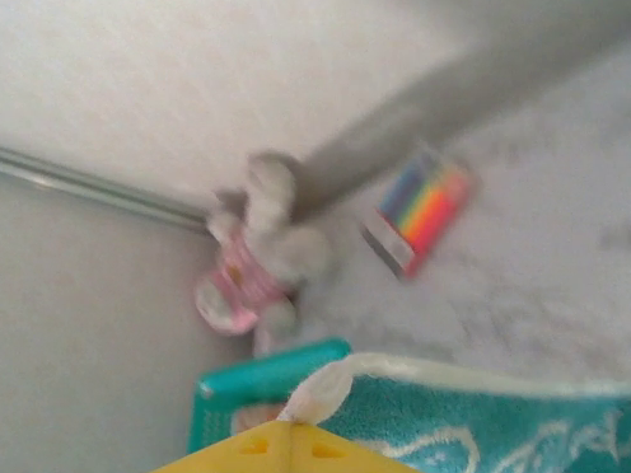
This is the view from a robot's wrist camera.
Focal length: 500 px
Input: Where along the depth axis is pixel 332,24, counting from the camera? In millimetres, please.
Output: That's 466 mm.
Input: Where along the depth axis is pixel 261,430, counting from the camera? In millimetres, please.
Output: That's 84 mm.
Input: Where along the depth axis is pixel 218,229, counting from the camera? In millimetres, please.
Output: That's 772 mm.
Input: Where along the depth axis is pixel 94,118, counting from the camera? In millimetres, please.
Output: That's 610 mm.
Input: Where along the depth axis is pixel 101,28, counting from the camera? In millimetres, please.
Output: That's 467 mm.
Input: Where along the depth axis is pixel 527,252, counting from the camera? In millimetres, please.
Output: That's 461 mm.
